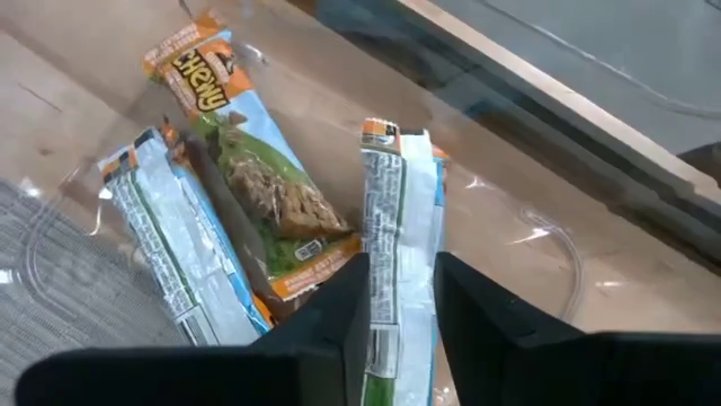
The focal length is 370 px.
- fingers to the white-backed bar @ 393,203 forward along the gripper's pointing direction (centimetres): 4.0
